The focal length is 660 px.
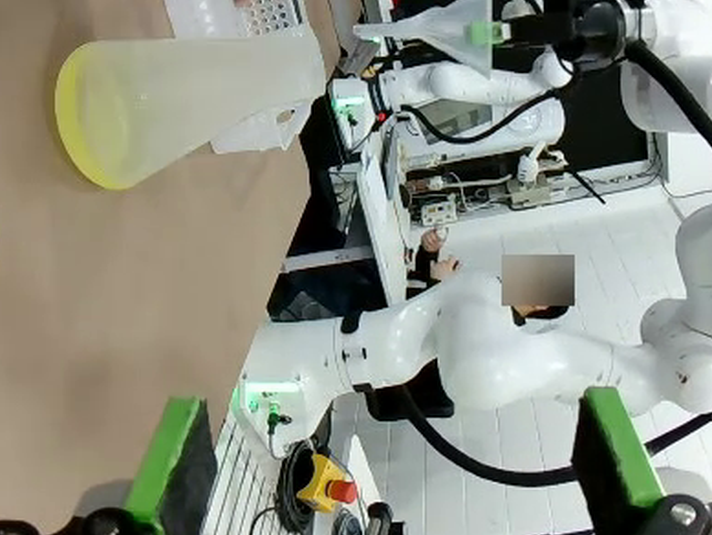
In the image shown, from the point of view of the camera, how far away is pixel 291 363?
2.999 ft

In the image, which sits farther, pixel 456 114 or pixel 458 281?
pixel 456 114

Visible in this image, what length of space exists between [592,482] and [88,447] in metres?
0.331

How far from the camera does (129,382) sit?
43.1cm

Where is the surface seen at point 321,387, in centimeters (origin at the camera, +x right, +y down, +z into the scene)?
(-4.9, 16.8, 91.8)

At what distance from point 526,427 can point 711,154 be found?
2.774 m

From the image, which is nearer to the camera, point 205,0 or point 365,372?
point 205,0

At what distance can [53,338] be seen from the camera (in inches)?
14.18

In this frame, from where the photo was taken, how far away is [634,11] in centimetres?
66.6

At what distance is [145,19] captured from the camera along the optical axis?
53.0 centimetres

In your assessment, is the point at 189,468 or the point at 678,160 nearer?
the point at 189,468

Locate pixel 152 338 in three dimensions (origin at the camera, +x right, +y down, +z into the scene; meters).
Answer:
(-0.150, 0.053, 0.474)

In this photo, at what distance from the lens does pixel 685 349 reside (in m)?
0.796

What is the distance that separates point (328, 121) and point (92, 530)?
6.362 ft

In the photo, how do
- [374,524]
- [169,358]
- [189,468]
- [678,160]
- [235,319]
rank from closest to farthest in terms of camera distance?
1. [189,468]
2. [169,358]
3. [235,319]
4. [374,524]
5. [678,160]

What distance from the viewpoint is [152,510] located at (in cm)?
10.1

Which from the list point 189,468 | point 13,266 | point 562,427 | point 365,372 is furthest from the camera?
point 562,427

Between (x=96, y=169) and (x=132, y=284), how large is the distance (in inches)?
3.56

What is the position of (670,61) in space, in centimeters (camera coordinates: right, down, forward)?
(36.5, -23.7, 68.4)

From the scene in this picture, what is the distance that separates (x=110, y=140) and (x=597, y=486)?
370mm

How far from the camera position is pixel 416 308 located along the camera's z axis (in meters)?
0.926

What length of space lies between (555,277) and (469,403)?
180.6 centimetres

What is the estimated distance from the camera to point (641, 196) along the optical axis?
489.3 centimetres
